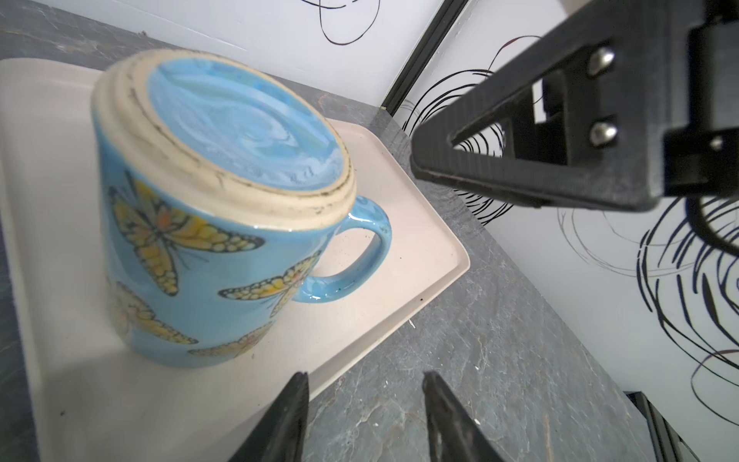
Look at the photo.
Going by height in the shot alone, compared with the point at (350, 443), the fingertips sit higher.
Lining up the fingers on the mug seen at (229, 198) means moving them 3 cm to the left and 7 cm up.
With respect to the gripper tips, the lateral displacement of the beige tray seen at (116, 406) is 11 cm to the left.
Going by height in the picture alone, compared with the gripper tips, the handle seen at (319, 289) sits higher.
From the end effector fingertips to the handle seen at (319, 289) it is 6 cm.
